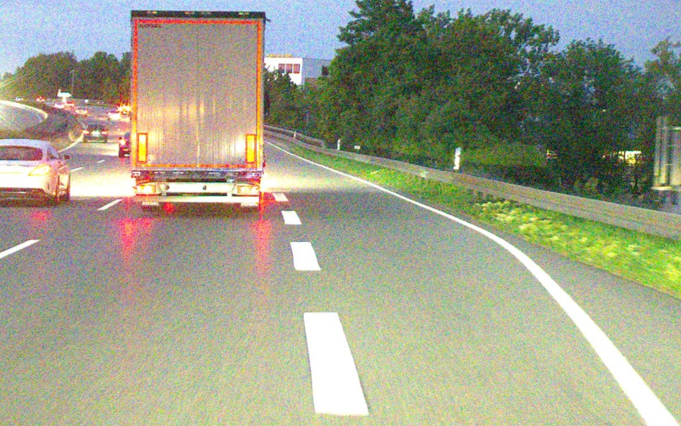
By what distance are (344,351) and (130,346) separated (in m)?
1.58

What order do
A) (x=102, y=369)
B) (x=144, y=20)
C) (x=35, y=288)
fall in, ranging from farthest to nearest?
1. (x=144, y=20)
2. (x=35, y=288)
3. (x=102, y=369)

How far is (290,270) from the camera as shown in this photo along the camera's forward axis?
22.2 meters

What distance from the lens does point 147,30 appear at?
35122 millimetres

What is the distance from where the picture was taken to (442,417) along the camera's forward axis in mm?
10691

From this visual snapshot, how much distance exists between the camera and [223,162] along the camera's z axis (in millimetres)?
35575

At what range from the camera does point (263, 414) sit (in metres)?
10.7

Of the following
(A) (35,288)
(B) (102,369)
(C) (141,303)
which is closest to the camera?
(B) (102,369)

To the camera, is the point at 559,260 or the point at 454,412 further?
the point at 559,260

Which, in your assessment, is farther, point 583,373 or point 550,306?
point 550,306

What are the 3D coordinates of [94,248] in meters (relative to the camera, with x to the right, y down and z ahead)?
(-3.24, 0.47, 25.52)

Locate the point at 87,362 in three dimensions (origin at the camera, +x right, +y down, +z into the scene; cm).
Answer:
(-171, 100, 1306)

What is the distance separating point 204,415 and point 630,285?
10.2 meters

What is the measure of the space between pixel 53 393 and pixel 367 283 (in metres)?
9.02

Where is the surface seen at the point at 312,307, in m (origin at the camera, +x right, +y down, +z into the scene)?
(-0.25, 0.84, 17.25)

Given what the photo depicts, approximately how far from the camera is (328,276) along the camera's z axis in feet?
69.7

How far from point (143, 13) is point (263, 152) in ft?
11.0

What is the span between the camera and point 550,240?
2927 centimetres

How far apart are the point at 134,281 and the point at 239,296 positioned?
76.3 inches

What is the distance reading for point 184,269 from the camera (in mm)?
22181

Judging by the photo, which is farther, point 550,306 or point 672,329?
point 550,306

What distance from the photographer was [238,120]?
35638 mm

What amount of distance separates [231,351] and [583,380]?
2734 millimetres
